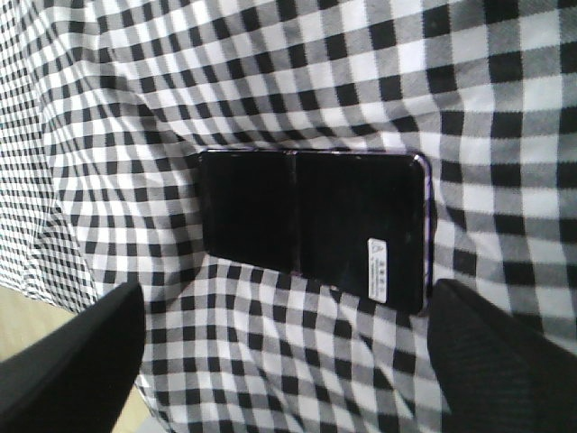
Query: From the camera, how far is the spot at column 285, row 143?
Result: 25.3 cm
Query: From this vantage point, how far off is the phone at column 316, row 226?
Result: 25.1 cm
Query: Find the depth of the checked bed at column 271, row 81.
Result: 22.1 cm
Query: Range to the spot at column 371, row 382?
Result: 23.5 cm
